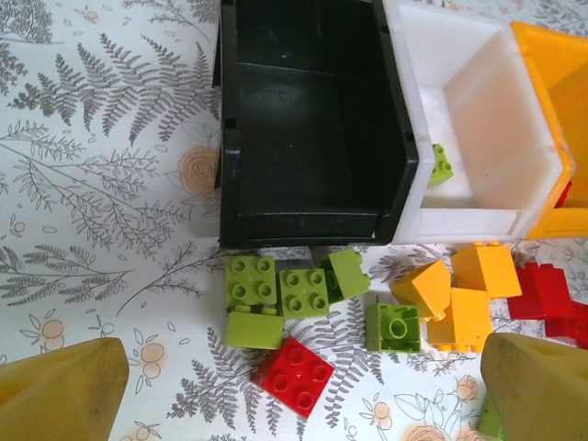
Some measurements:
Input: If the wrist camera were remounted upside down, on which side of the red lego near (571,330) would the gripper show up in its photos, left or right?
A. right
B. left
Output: A. right
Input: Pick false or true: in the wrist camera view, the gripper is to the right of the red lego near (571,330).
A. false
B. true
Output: A. false
